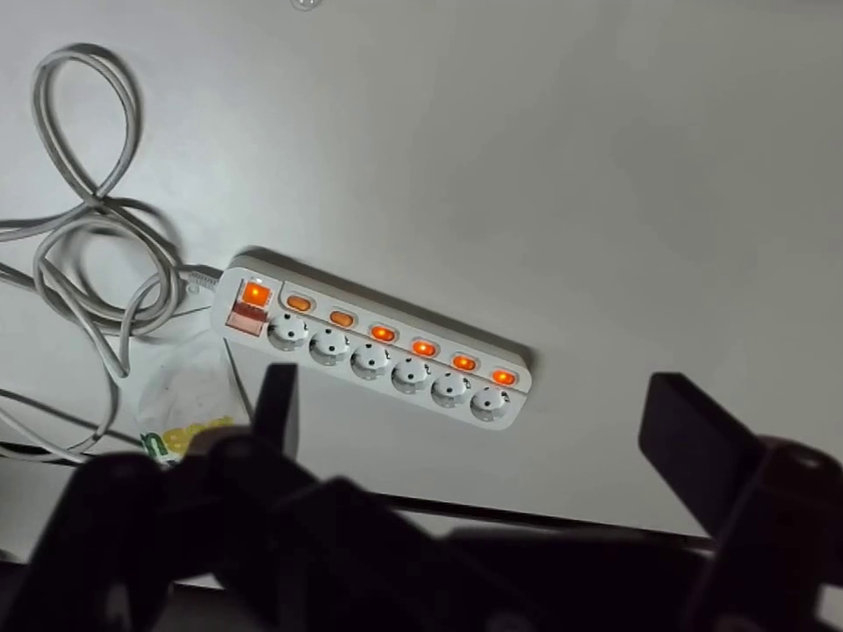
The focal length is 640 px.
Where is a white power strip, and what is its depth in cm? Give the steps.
Location: (309, 319)
Edges: (217, 286), (525, 399)
Span in the image = √((525 − 217)² + (399 − 286)²) = 328 px
Actual span ≈ 31.4 cm
Distance = focal length × actual span ÷ span in the image = 640 × 31.4 ÷ 328 = 61.3 cm
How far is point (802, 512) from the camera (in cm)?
9.3
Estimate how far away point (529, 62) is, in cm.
54.2
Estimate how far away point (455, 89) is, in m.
0.552
